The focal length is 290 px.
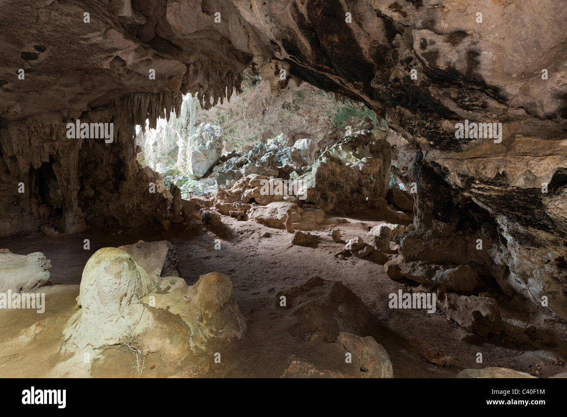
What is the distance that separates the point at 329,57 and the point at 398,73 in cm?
150

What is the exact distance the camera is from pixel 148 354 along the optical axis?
3.06 metres

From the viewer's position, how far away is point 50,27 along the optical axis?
18.5 ft

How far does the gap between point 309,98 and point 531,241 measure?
19896 millimetres

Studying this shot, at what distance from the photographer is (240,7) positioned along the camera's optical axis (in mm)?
5090

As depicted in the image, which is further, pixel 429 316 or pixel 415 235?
pixel 415 235

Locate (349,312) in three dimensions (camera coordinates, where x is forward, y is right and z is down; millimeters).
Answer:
(4832, 1095, 1736)

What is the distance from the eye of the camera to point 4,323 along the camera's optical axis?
3.60 metres

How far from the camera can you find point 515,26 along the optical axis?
310 cm

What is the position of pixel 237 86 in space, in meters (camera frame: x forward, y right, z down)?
(9.09, -1.44, -3.84)

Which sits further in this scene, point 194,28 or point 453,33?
point 194,28

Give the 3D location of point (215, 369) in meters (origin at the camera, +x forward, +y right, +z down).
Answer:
(3.05, -0.71, 1.69)

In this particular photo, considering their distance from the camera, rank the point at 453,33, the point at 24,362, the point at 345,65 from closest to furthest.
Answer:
the point at 24,362 → the point at 453,33 → the point at 345,65

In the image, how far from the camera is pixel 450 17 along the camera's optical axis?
10.9 feet

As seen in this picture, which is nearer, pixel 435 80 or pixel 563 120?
pixel 563 120

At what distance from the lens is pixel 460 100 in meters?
3.91

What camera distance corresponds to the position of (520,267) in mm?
4816

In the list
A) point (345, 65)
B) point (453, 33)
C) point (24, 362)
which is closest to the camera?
point (24, 362)

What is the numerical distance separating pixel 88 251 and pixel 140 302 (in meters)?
6.85

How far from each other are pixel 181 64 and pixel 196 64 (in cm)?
48

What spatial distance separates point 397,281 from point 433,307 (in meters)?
1.24

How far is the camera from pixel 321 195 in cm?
1405

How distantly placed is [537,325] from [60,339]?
6991 mm
